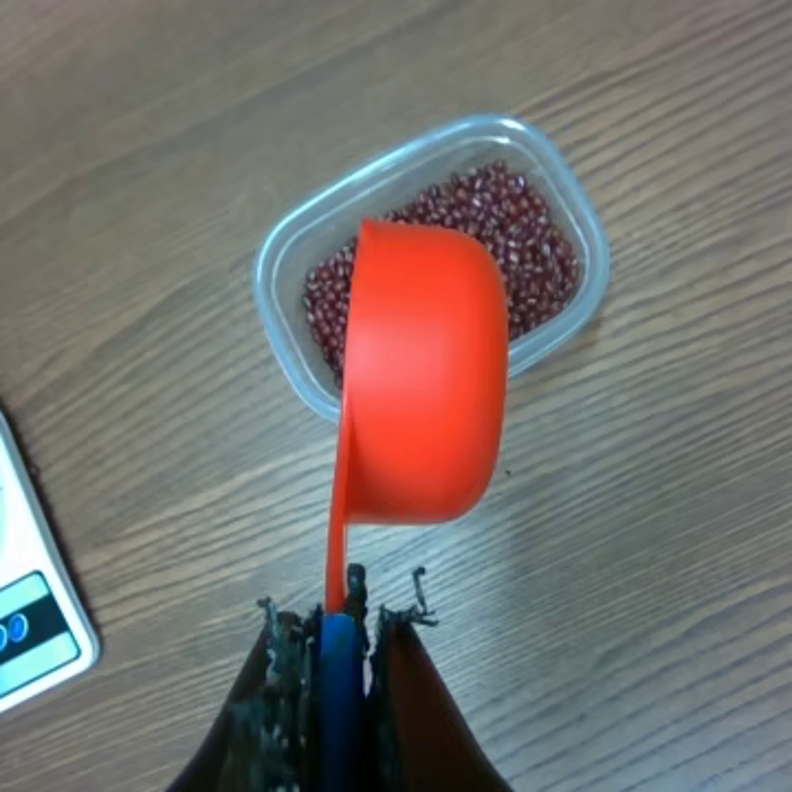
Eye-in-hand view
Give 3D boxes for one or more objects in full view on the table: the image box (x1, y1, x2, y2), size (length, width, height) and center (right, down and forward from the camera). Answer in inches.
1. clear plastic container: [253, 114, 609, 420]; [6.3, 4.8, 2.9]; [0.7, -2.2, 14.5] in

